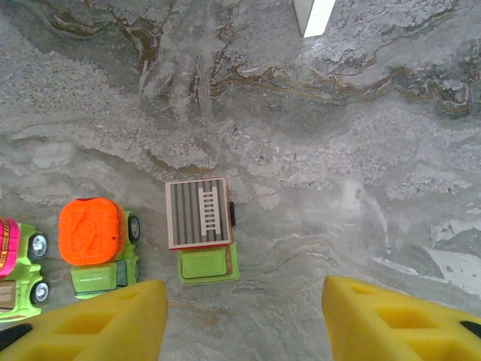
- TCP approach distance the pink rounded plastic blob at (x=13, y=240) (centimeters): 4.3
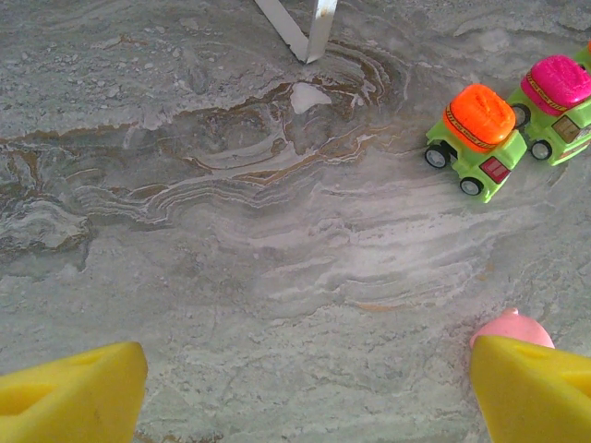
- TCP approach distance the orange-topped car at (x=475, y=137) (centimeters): 9.9
